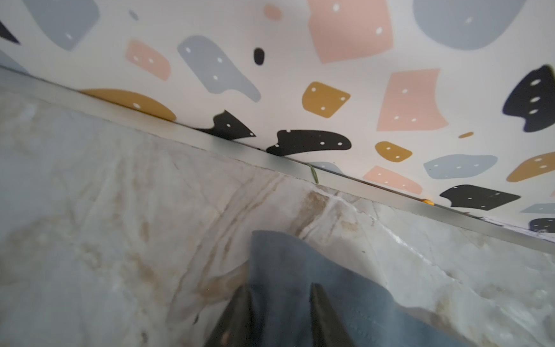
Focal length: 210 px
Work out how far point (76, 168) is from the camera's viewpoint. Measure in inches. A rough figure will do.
4
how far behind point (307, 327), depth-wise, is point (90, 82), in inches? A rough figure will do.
1
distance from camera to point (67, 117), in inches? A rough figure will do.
4
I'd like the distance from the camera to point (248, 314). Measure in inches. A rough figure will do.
3
